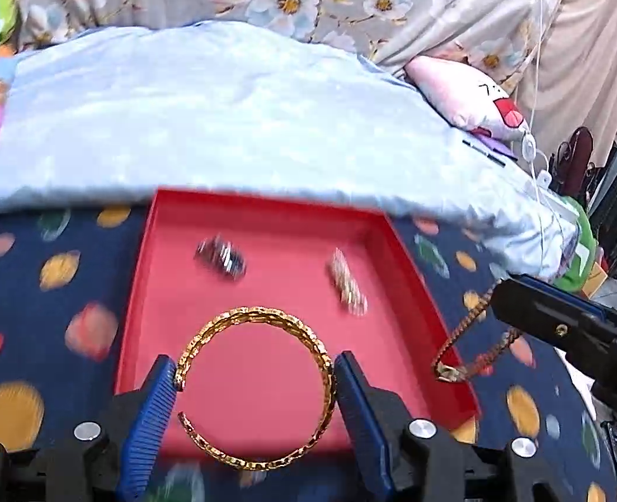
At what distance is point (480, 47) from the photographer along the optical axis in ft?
3.468

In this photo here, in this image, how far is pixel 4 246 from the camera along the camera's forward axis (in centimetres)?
26.3

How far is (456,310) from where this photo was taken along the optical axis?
38.2 centimetres

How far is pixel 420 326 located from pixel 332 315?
8.0cm

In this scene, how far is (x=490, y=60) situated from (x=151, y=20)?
1175 mm

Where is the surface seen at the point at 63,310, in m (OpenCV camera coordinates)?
(-0.195, 0.047, 0.239)

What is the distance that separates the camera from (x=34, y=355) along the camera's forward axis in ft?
0.660

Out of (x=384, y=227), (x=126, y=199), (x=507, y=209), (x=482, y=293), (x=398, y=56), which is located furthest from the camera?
(x=398, y=56)

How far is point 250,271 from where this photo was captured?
332 millimetres

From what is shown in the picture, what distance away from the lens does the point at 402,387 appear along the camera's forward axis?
0.925 feet

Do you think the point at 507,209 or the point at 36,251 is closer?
the point at 36,251

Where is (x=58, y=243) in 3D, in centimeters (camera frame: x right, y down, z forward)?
(-23.9, -0.9, 28.8)

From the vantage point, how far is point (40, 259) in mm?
267

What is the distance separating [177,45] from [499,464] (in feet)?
3.314

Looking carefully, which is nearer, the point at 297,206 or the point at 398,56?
the point at 297,206

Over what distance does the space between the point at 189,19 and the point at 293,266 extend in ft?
3.077

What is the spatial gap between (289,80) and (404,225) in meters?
0.481

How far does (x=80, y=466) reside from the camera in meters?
0.054

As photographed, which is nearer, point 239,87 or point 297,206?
point 297,206

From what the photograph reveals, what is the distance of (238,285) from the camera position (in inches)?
12.41

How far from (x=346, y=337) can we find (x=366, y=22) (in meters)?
1.092

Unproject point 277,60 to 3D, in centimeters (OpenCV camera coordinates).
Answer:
(-6.8, -51.3, 87.6)

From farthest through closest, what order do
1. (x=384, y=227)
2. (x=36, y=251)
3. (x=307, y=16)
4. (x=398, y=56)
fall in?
1. (x=398, y=56)
2. (x=307, y=16)
3. (x=384, y=227)
4. (x=36, y=251)
